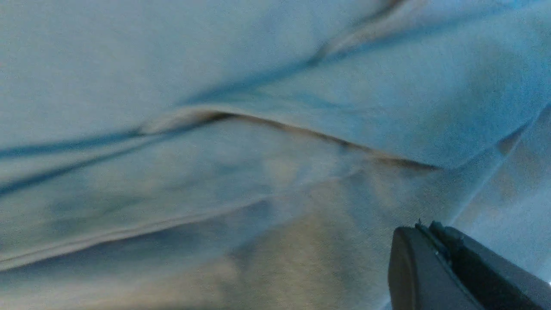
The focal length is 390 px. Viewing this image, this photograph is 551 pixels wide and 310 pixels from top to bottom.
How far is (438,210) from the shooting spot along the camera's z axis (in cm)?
21.4

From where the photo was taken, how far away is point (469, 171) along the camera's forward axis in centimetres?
22.0

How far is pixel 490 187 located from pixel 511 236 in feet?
0.113

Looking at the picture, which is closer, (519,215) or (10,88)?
(10,88)

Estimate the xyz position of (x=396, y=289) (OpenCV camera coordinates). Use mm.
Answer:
(34, 38, 113)

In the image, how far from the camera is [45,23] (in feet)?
0.523

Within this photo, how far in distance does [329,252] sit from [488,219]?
0.103m

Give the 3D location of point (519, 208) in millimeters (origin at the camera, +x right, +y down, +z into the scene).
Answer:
(145, 29, 233)

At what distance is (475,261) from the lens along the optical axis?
96 mm

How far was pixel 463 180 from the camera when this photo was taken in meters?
0.219

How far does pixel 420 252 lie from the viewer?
0.327 feet

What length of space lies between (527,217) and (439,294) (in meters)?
0.190

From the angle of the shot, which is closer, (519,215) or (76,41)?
(76,41)

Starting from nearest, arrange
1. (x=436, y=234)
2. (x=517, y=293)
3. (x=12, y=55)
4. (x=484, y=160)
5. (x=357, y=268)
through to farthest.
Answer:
(x=517, y=293)
(x=436, y=234)
(x=12, y=55)
(x=357, y=268)
(x=484, y=160)

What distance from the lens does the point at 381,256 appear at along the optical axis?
0.204m

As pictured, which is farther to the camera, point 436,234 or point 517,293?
point 436,234

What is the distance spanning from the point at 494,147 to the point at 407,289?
0.159m

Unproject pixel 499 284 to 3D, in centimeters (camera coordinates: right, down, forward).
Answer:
(5.0, 2.8, 8.8)

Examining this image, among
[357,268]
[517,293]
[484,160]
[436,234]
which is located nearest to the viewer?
[517,293]

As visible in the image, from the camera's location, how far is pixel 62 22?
0.161 meters

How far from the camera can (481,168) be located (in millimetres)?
222

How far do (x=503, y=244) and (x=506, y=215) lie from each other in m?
0.017
